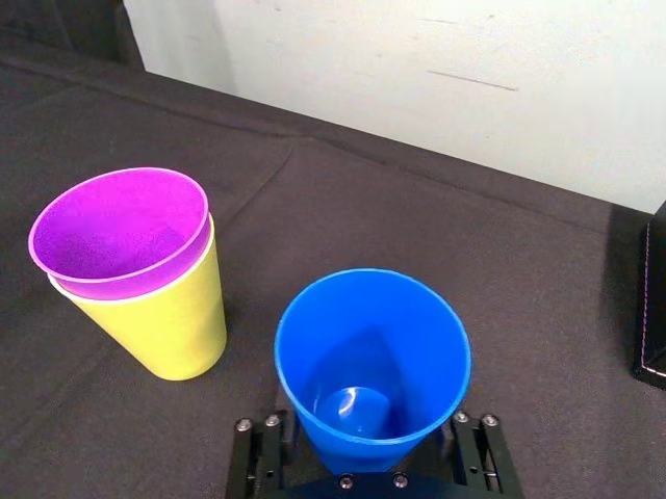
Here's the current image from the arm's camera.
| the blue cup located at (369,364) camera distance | 7.3 inches |
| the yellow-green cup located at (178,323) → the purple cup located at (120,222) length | 2.2 inches |
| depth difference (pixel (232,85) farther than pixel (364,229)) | 18.6 inches |
